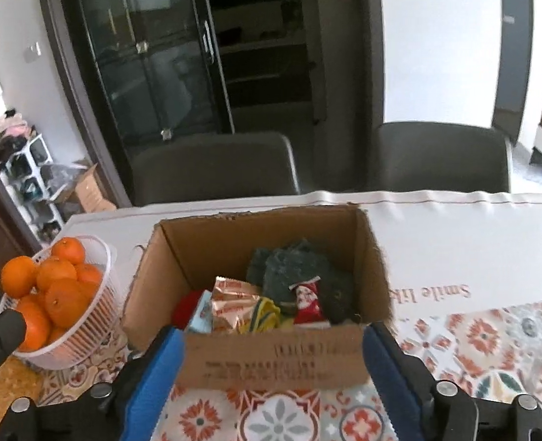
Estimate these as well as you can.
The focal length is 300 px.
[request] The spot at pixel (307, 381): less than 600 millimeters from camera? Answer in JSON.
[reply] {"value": true}
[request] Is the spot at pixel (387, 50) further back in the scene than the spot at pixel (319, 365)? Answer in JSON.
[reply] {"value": true}
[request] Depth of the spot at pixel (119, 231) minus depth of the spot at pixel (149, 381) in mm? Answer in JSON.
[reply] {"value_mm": 529}
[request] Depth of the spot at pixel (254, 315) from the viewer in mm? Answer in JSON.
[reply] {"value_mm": 296}
